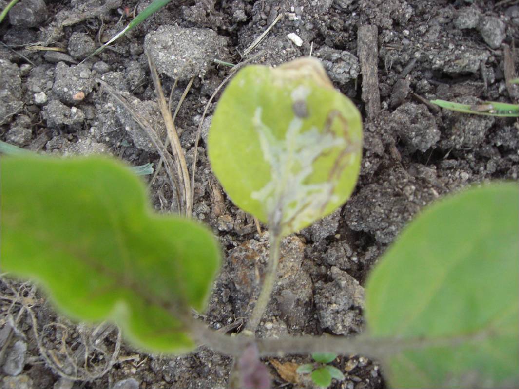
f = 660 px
Set the gripper width for the small wood chip at (369, 68): how wide is it? Tell me briefly.
The small wood chip at (369, 68) measures 5 mm across.

gripper aperture needed for the green cotyledon leaf at (286, 143)? Answer in a sentence.
The breadth of the green cotyledon leaf at (286, 143) is about 31 mm.

Is the gray rock at (183, 50) nearer the camera than the green cotyledon leaf at (286, 143), or is it the reverse? Answer in a sentence.
The gray rock at (183, 50) and the green cotyledon leaf at (286, 143) differ in depth, and the closer of them is the green cotyledon leaf.

What's the z-distance of the dry grass blade at (172, 139) from the camera? Answer in a sentence.
Seen from the camera, the dry grass blade at (172, 139) lies at a depth of 172 mm.

The small wood chip at (369, 68), length end to end? Answer in a sentence.
The longest side of the small wood chip at (369, 68) is approximately 25 mm.

